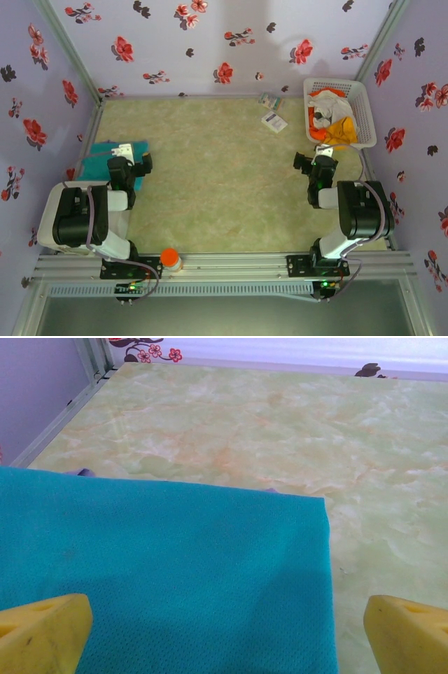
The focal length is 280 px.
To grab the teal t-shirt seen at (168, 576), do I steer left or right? Left
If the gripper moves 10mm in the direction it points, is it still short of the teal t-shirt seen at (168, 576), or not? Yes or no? Yes
